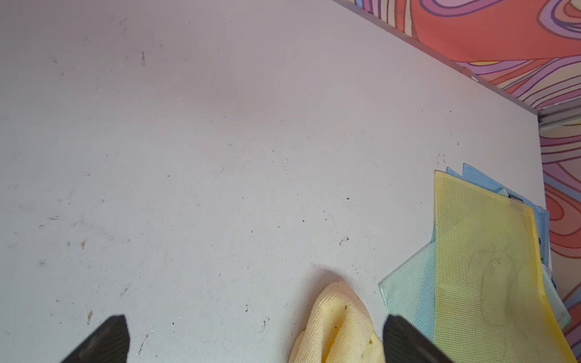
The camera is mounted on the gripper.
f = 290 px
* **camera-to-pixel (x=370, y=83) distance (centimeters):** 48.0
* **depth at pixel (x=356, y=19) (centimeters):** 48.7
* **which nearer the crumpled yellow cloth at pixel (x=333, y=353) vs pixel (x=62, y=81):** pixel (x=62, y=81)
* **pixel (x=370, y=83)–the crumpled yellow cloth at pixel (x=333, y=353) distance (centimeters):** 36.4
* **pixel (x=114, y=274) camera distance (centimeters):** 26.6
